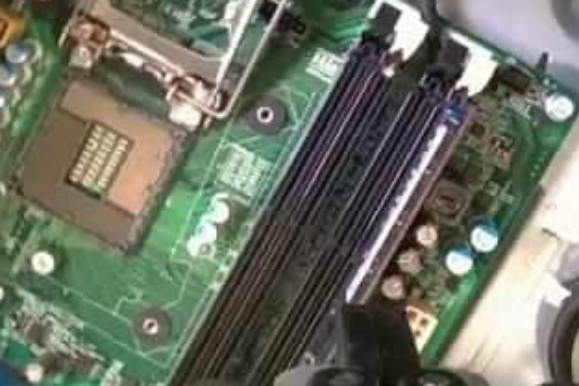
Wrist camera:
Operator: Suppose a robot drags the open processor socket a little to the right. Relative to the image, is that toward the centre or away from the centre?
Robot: toward the centre
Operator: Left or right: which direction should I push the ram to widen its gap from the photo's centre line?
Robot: right
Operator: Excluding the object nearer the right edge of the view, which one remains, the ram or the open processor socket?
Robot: the open processor socket
